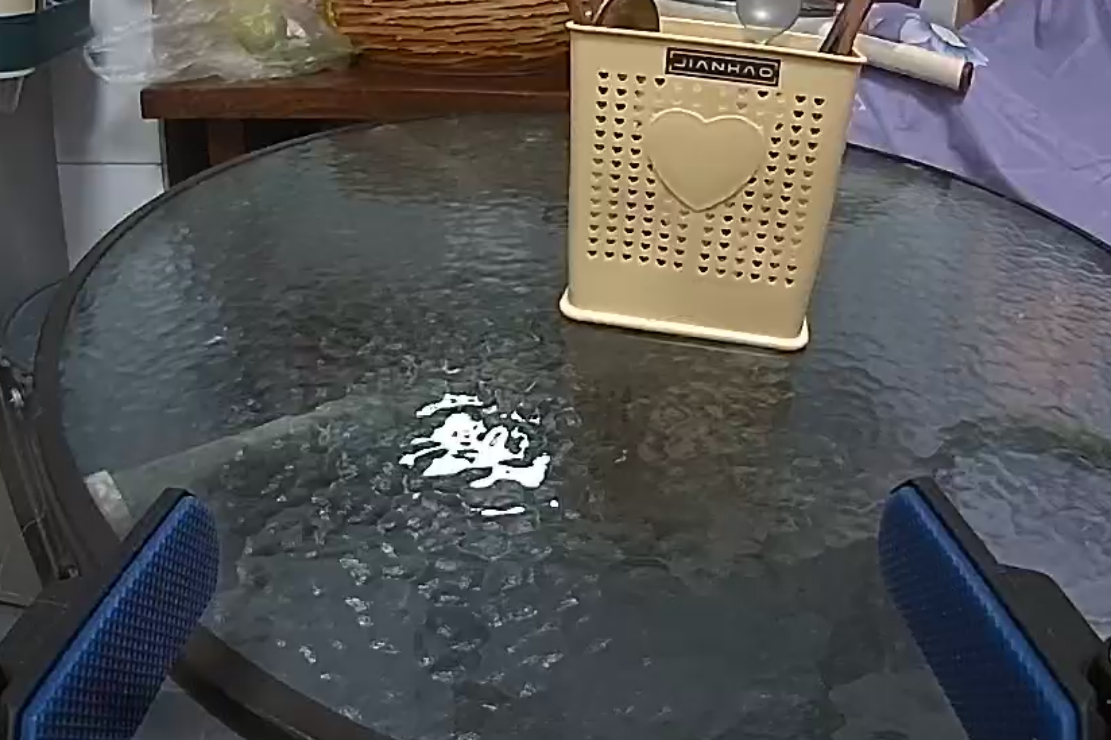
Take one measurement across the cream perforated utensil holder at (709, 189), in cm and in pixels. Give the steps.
Actual span ≈ 13.2 cm
Edges: (570, 160), (834, 199)
Span in pixels = √((834 − 570)² + (199 − 160)²) = 267 px
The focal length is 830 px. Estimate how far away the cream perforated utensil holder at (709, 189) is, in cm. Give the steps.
Distance = focal length × actual span ÷ span in pixels = 830 × 13.2 ÷ 267 = 41.0 cm
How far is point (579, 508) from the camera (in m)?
0.305
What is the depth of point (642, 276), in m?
0.427
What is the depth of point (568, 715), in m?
0.216
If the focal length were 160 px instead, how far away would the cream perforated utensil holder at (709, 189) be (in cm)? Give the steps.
Distance = focal length × actual span ÷ span in pixels = 160 × 13.2 ÷ 267 = 7.9 cm
